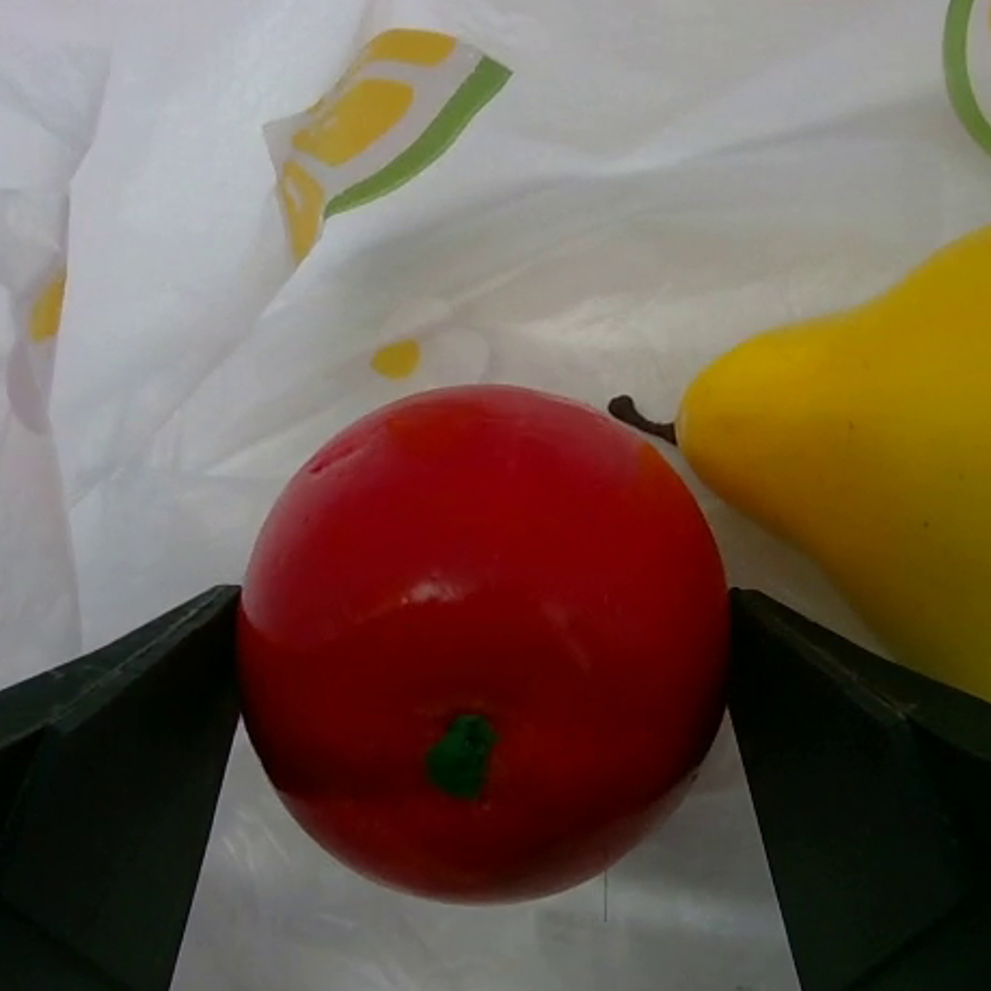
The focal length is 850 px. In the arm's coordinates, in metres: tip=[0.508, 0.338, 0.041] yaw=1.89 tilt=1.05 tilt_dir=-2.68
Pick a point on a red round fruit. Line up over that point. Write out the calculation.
Red round fruit: pixel (480, 622)
Going straight down, the gripper lands at: (480, 610)
Error right in the image ≈ 0.013 m
Error up in the image ≈ -0.003 m
Image right, in the arm's axes = (cos(yaw), sin(yaw)) = (cos(1.89), sin(1.89)) = (-0.314, 0.949)
Image up, in the arm's axes = (-sin(yaw), cos(yaw)) = (-0.949, -0.314)
Move = error right * image right + error up * image up = 0.013 * (-0.314, 0.949) + (-0.003) * (-0.949, -0.314) = (-0.001, 0.013) m
New position = tip + move = (0.508, 0.338) + (-0.001, 0.013) = (0.507, 0.351) m
Distance to move = sqrt((-0.001)^2 + 0.013^2) = 0.013 m
Lined up before moving (within 0.02 m)? 0.013 < 0.02, so yes
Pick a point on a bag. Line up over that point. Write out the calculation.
Bag: pixel (126, 234)
Going straight down, the gripper lands at: (480, 610)
Error right in the image ≈ -0.094 m
Error up in the image ≈ 0.092 m
Image right, in the arm's axes = (cos(yaw), sin(yaw)) = (cos(1.89), sin(1.89)) = (-0.314, 0.949)
Image up, in the arm's axes = (-sin(yaw), cos(yaw)) = (-0.949, -0.314)
Move = error right * image right + error up * image up = -0.094 * (-0.314, 0.949) + 0.092 * (-0.949, -0.314) = (-0.058, -0.118) m
New position = tip + move = (0.508, 0.338) + (-0.058, -0.118) = (0.450, 0.220) m
Distance to move = sqrt((-0.058)^2 + (-0.118)^2) = 0.131 m
Lined up before moving (within 0.02 m)? 0.131 >= 0.02, so no
